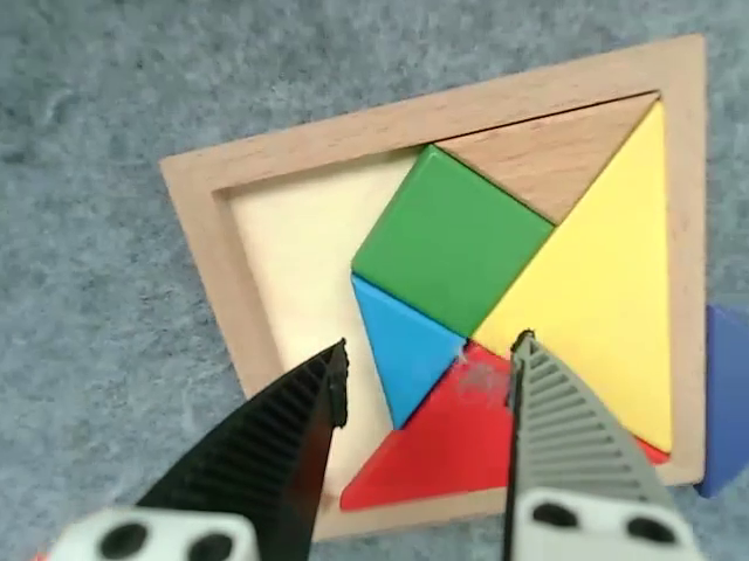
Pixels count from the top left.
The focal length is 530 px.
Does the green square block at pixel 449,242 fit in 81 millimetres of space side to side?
Yes.
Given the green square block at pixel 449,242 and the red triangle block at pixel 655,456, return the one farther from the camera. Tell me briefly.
That would be the red triangle block.
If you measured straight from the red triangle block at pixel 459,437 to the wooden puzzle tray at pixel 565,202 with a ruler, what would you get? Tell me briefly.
It comes to 69 millimetres.
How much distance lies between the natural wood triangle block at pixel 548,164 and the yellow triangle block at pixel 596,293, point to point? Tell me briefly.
About 35 millimetres apart.
